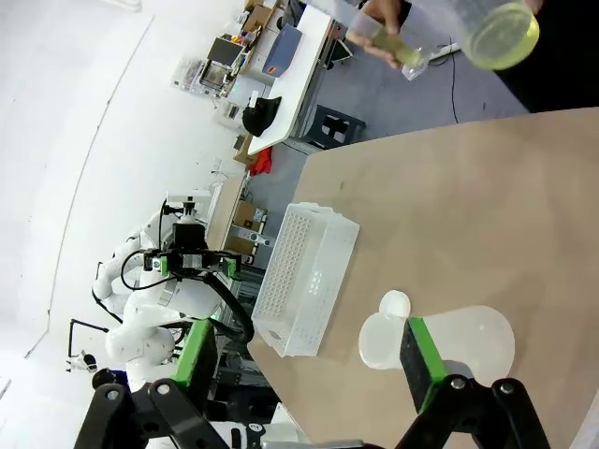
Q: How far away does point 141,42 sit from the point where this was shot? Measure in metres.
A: 3.342 metres
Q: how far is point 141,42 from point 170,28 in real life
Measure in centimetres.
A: 39.2 centimetres
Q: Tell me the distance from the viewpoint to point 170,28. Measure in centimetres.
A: 341.1 centimetres
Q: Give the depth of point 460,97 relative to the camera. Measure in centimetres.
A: 160.3 centimetres
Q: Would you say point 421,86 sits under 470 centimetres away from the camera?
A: yes
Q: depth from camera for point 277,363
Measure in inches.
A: 29.9 inches
